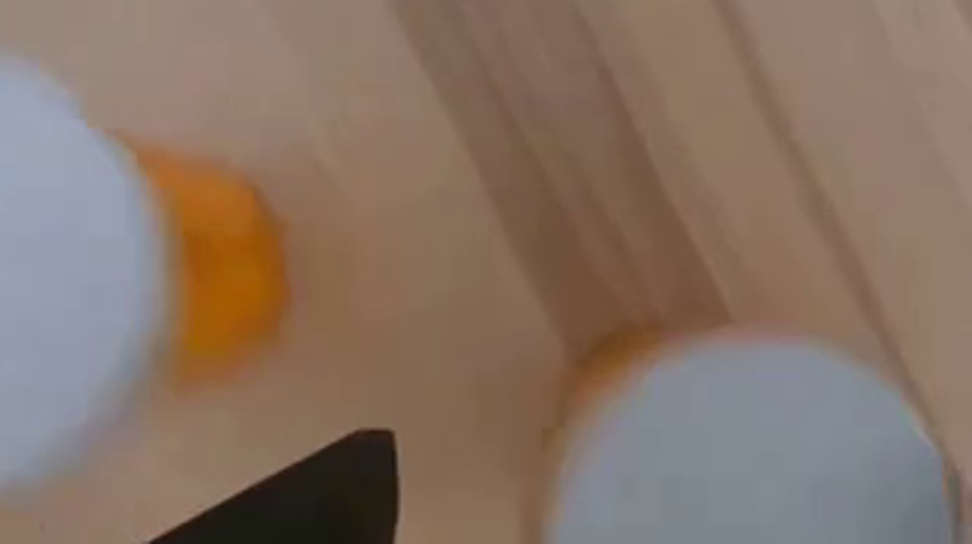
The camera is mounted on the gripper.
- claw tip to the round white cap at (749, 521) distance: 8 millimetres.
